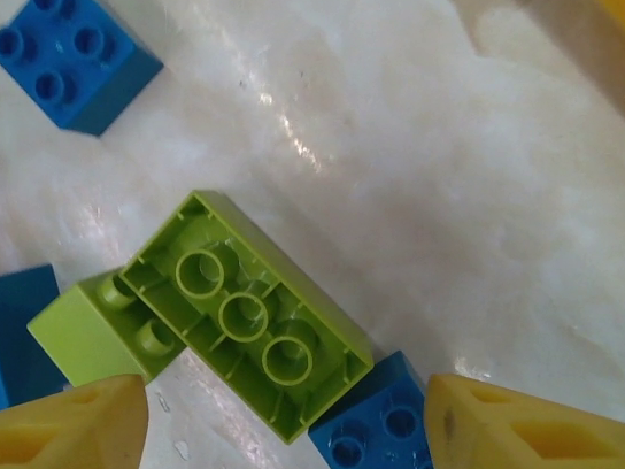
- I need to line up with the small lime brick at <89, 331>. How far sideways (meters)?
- About 0.050 m to the left.
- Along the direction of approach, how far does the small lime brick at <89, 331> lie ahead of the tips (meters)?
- About 0.022 m, forward only.
